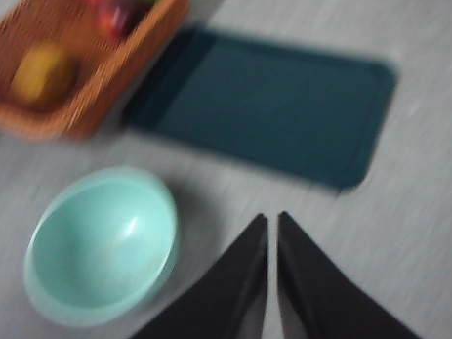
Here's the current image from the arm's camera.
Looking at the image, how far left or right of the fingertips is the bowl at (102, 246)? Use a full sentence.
I need to move sideways to line up with the bowl at (102, 246), and the move is 6.0 in to the left.
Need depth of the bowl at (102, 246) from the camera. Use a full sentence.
The distance from the camera to the bowl at (102, 246) is 15.7 in.
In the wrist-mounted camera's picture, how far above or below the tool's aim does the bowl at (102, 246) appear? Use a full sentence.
In the eye-in-hand camera, the up/down gap between the gripper's aim and the bowl at (102, 246) is 7.0 in down.
